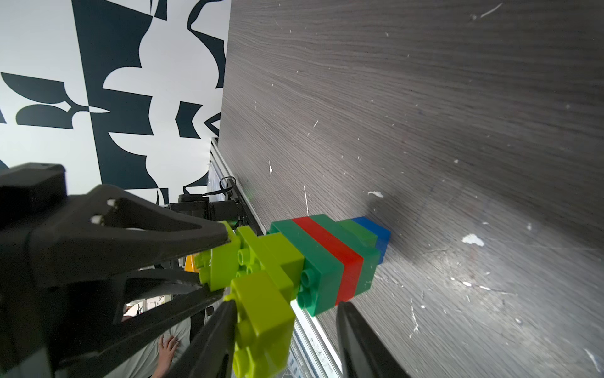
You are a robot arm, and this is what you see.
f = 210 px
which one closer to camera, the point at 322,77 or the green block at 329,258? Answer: The green block at 329,258
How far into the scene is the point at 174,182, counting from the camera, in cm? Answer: 71 centimetres
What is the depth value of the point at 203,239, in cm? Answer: 12 centimetres
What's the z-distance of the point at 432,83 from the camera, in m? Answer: 0.15 metres
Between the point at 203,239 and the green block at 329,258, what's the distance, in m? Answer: 0.08 metres
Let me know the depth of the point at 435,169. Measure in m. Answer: 0.16 metres
